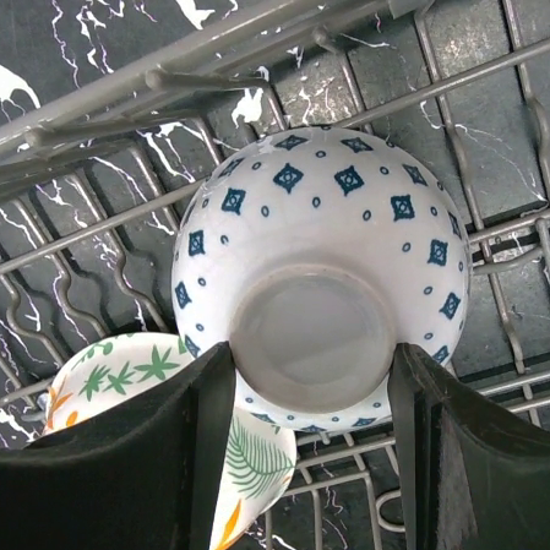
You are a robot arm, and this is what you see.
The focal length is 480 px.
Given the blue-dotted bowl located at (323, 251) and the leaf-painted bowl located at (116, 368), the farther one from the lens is the leaf-painted bowl.
